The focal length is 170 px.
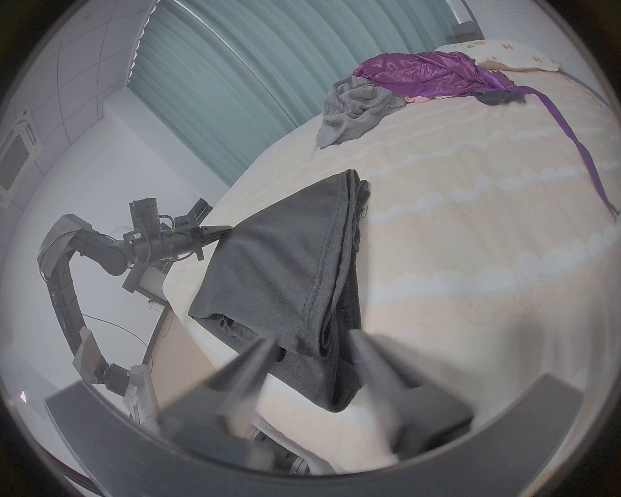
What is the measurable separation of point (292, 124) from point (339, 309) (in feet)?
6.042

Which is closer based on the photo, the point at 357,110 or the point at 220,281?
the point at 220,281

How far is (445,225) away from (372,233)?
2.39 inches

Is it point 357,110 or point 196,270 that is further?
point 196,270

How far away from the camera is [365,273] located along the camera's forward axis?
0.124 meters

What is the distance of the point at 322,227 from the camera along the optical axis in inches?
6.83

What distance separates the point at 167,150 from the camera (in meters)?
1.726

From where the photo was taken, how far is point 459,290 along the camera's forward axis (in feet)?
0.253

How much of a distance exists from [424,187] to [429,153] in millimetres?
64

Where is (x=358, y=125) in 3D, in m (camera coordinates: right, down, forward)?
(0.096, -0.243, 0.280)

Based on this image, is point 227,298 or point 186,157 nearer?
point 227,298

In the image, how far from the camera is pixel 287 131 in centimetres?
151.1

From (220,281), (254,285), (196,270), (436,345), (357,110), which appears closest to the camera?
(436,345)

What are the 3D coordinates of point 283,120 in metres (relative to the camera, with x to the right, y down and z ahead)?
(-0.268, -1.280, 1.410)

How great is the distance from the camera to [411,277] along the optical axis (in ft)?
0.331

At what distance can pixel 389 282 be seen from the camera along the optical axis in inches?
4.28

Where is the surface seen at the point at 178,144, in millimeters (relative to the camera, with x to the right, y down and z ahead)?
(-1959, -1548, 1830)

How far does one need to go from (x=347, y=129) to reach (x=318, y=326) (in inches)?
13.82

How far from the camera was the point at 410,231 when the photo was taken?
120 mm

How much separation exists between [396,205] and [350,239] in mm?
56

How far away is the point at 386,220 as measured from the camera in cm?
14.2

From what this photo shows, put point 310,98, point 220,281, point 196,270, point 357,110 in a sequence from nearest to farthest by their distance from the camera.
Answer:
1. point 220,281
2. point 357,110
3. point 196,270
4. point 310,98

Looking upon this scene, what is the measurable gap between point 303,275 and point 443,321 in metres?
0.114
